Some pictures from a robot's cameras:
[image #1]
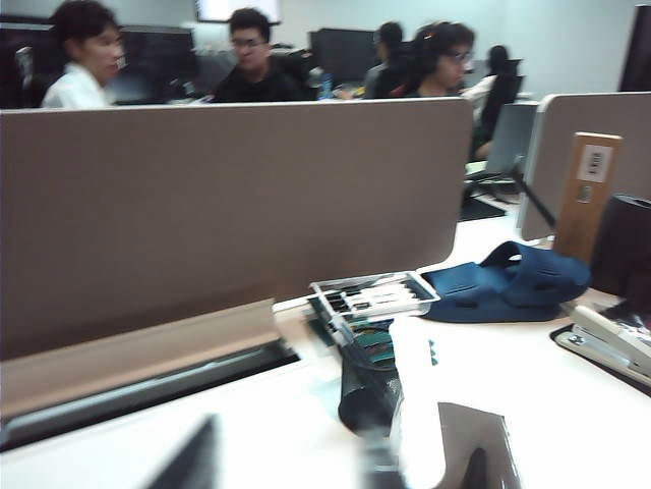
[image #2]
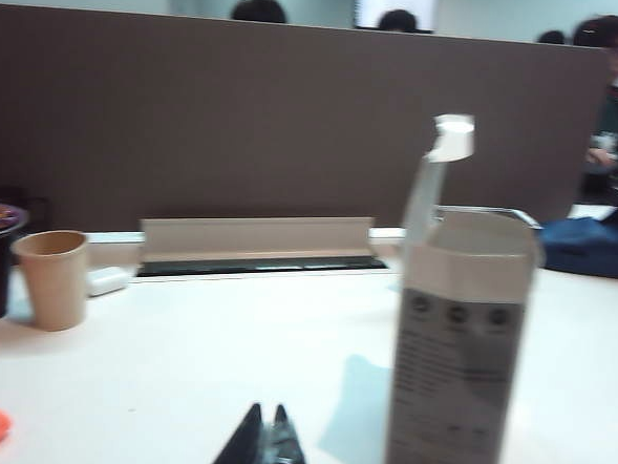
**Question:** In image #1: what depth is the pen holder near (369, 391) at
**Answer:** 22.4 inches.

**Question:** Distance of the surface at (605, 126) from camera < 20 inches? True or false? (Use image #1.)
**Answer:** False.

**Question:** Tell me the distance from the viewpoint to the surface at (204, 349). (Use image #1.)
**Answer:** 27.0 inches.

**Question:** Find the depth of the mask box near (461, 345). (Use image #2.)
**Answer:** 11.6 inches.

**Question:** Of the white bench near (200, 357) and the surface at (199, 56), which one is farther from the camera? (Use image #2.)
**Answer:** The surface at (199, 56).

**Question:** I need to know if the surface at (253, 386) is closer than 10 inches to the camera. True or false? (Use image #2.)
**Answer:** False.

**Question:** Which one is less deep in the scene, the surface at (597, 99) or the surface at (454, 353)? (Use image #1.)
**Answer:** The surface at (454, 353).

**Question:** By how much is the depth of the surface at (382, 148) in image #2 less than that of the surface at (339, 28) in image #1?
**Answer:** 116.0 inches.

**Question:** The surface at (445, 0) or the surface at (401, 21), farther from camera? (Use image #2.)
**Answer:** The surface at (445, 0).

